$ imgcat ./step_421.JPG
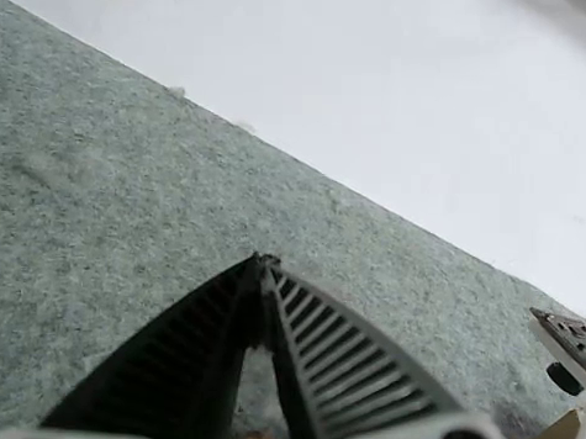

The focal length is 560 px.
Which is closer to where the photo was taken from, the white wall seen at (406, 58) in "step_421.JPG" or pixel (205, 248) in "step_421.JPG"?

pixel (205, 248) in "step_421.JPG"

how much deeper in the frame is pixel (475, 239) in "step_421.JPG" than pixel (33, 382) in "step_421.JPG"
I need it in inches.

12.7

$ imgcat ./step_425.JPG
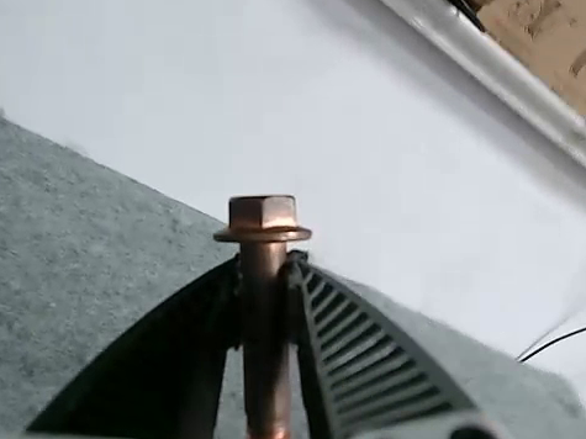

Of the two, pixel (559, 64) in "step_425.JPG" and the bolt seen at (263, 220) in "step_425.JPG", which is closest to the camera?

bolt seen at (263, 220) in "step_425.JPG"

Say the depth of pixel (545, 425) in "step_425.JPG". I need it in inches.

24.2

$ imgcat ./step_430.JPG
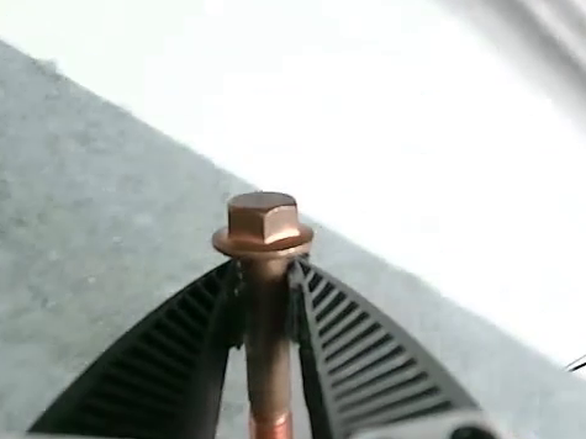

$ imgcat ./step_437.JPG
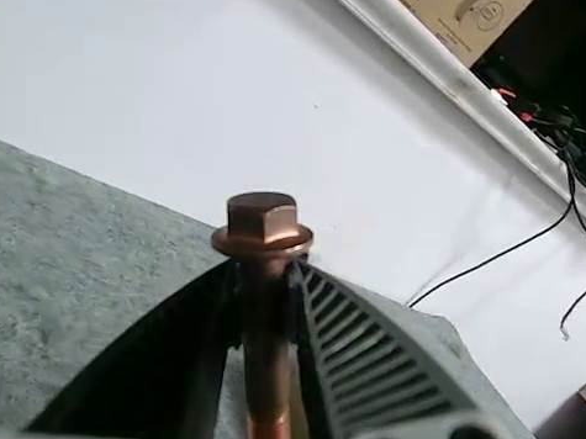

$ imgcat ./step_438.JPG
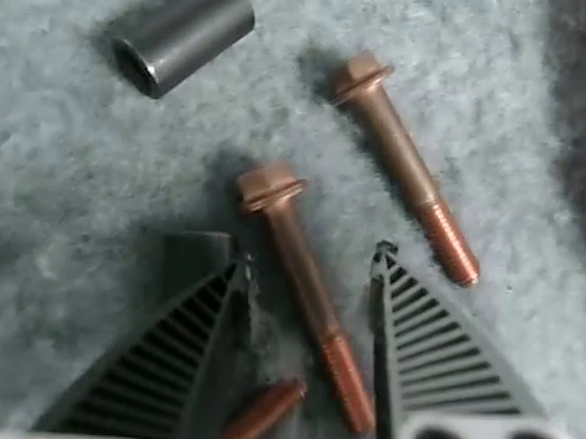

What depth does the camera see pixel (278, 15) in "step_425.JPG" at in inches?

16.8

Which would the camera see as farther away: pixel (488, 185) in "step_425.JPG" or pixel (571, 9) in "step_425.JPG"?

pixel (488, 185) in "step_425.JPG"

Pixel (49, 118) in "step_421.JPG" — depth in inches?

13.3

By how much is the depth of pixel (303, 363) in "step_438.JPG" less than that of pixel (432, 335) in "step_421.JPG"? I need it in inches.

10.0

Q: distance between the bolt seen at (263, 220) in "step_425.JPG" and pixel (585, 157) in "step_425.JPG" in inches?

21.6

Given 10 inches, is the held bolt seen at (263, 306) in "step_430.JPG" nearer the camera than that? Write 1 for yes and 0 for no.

1

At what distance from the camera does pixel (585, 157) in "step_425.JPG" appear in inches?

22.3

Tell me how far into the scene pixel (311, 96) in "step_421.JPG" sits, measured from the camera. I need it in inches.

17.9

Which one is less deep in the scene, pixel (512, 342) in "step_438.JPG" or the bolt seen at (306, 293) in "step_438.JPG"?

bolt seen at (306, 293) in "step_438.JPG"

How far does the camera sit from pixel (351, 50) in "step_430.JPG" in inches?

16.4

